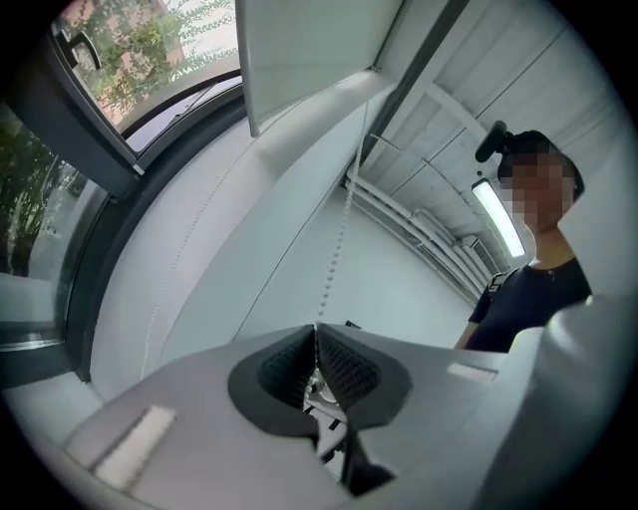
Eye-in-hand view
point <424, 318> depth estimate - 1.984 m.
point <317, 149> distance from lens - 0.372 m.
point <418, 199> or point <357, 359> farther away - Point <418, 199>.
point <357, 359> ↔ point <208, 324> distance - 0.489 m.
point <173, 264> camera range - 0.222 m.
point <208, 324> z distance from camera - 0.374 m.
point <191, 290> z distance from camera - 0.219 m.
